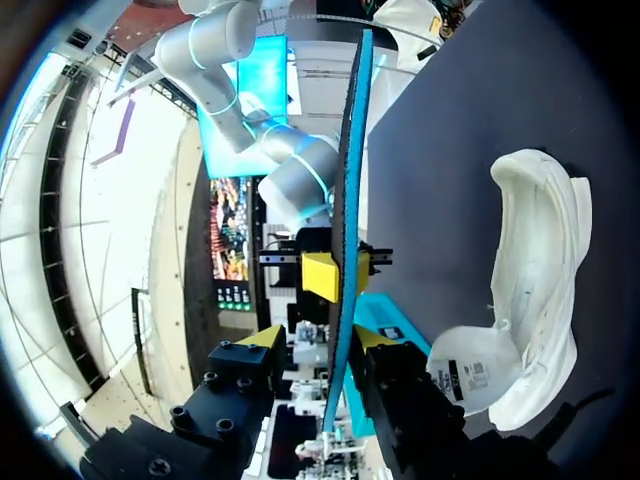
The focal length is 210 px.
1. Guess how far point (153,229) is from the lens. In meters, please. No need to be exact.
approx. 4.13 m
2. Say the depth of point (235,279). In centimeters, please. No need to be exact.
approx. 619 cm
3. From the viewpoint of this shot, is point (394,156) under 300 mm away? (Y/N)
N
